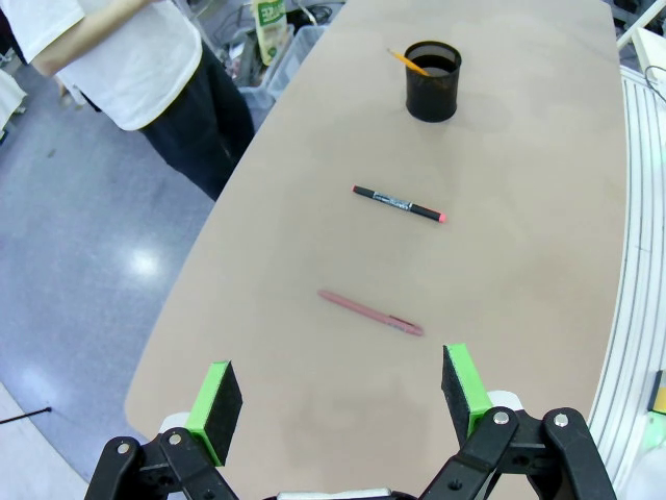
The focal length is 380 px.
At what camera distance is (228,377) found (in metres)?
0.134

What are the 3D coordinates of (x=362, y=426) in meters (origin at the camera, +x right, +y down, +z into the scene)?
(0.033, 0.203, 0.421)

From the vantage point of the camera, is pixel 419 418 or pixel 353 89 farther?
pixel 353 89

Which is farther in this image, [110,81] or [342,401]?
[110,81]

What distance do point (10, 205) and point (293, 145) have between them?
2.926m

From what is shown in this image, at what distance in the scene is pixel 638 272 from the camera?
53.1 centimetres

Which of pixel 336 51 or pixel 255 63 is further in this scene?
pixel 255 63

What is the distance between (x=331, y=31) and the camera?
0.663 metres

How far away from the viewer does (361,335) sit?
459mm

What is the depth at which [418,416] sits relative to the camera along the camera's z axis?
41.4 cm

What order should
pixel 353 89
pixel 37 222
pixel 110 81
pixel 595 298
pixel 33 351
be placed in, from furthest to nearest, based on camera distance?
pixel 37 222 > pixel 33 351 > pixel 110 81 > pixel 353 89 > pixel 595 298

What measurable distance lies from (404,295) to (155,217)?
1.662 m

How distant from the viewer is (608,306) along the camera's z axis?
0.407 meters

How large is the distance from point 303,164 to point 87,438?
182.1 centimetres

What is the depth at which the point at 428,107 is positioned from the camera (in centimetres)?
52.2

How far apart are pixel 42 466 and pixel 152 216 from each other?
1621mm

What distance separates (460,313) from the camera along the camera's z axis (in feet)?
1.466

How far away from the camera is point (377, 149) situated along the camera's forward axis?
0.547 meters

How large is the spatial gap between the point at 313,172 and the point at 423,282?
9.03 inches

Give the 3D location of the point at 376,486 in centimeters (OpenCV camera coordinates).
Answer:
(4.9, 27.5, 39.2)

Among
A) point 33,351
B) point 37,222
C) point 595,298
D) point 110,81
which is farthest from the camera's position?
point 37,222

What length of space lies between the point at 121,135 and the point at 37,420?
1.817 meters

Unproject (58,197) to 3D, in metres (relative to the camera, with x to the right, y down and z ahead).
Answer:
(-1.832, -0.392, 2.008)
